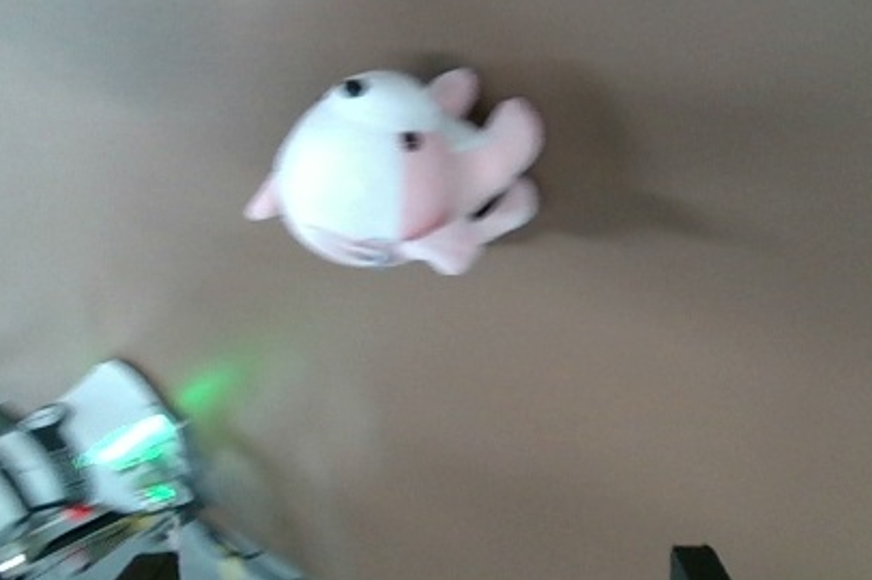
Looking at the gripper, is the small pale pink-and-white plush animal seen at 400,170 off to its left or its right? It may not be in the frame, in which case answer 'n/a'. Left
